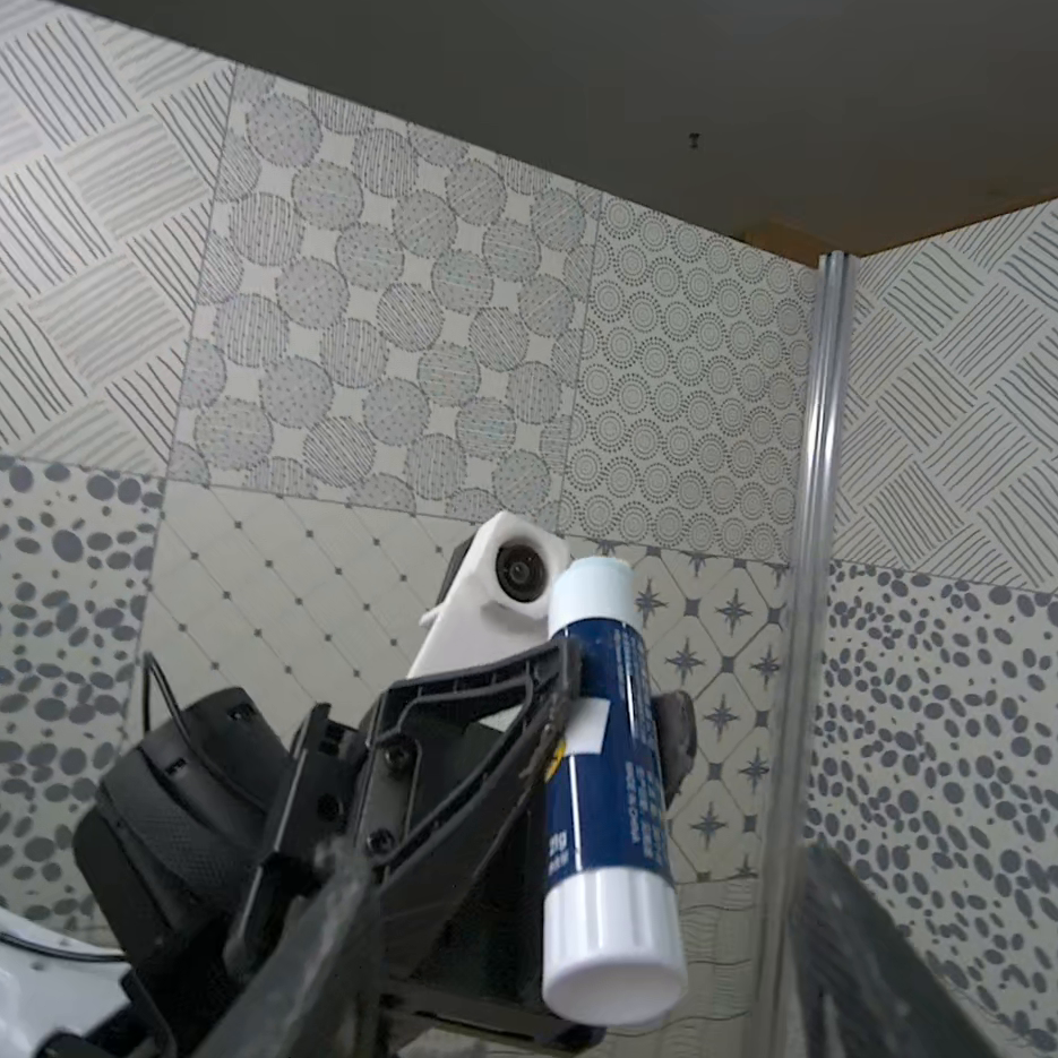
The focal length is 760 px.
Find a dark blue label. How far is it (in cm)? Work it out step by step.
Pixel: (600, 794)
Edge pixels: (598, 620), (608, 866)
Span in the image = √((608 − 598)² + (866 − 620)²) = 246 px
Real span ≈ 5.2 cm
Distance = focal length × real span / span in the image = 760 × 5.2 / 246 = 16.1 cm
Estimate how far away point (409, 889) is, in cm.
16.6
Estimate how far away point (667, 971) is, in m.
0.128
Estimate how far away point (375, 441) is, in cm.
69.4
